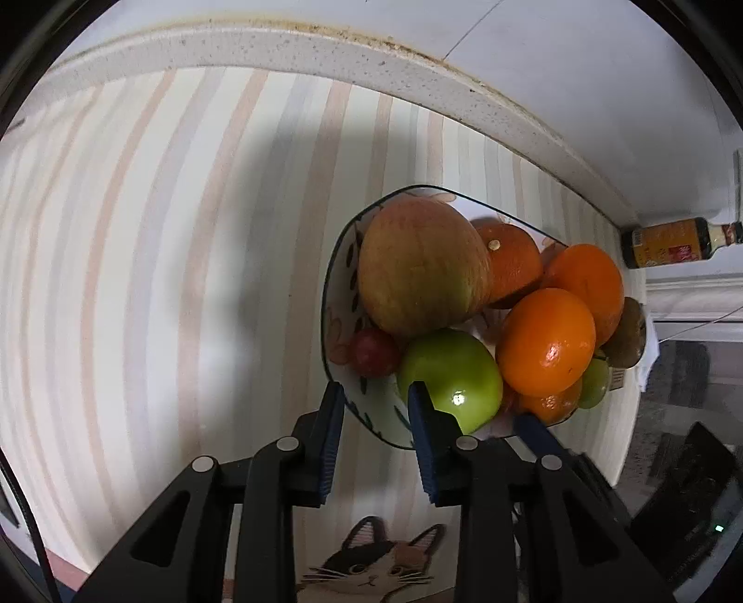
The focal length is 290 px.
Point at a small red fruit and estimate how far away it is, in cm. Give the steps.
Pixel: (372, 348)
Endpoints: (349, 352), (400, 352)
Apparent size = 400 - 349 = 51 px
Real size ≈ 2.5 cm
Depth = focal length * real size / apparent size = 290 * 2.5 / 51 = 14.2 cm
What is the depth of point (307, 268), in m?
0.158
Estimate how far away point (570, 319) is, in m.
0.114
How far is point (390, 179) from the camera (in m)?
0.177
